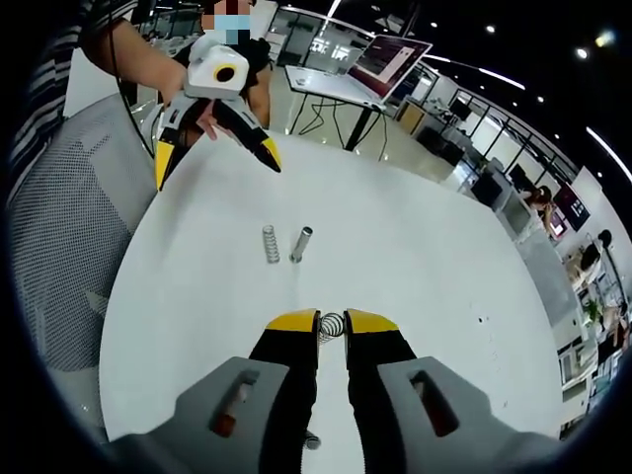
nearer of the surface at (259, 152) and the surface at (317, 170): The surface at (259, 152)
Euclidean the surface at (446, 198)–the surface at (259, 152): 64.4 cm
estimated 3D distance, the surface at (389, 58) to the surface at (238, 234): 67.6 cm
lens-to-surface at (166, 125) distance: 15.1 cm
the surface at (389, 58) depth value: 48.8 cm
